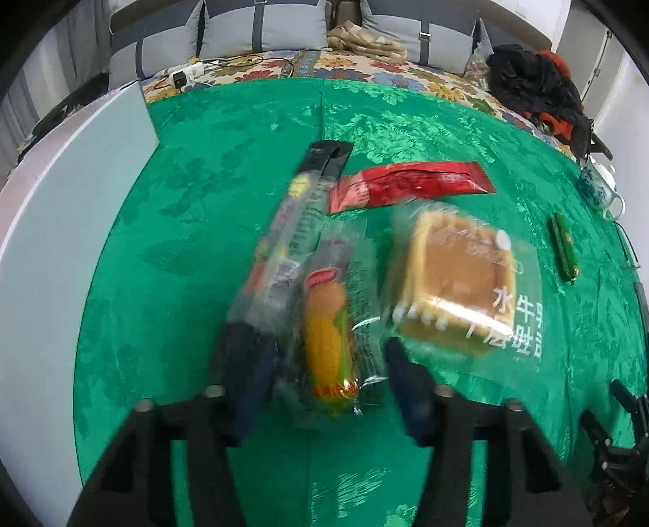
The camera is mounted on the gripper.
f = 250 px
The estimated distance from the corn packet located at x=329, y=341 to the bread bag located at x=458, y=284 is 7.2 cm.
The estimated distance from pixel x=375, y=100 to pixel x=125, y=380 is 44.3 cm.
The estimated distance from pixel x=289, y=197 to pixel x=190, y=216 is 8.7 cm.
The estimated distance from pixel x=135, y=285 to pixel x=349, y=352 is 16.7 cm.
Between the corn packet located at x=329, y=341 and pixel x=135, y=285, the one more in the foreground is the corn packet located at x=329, y=341.
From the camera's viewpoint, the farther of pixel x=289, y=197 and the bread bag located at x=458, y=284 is pixel x=289, y=197.
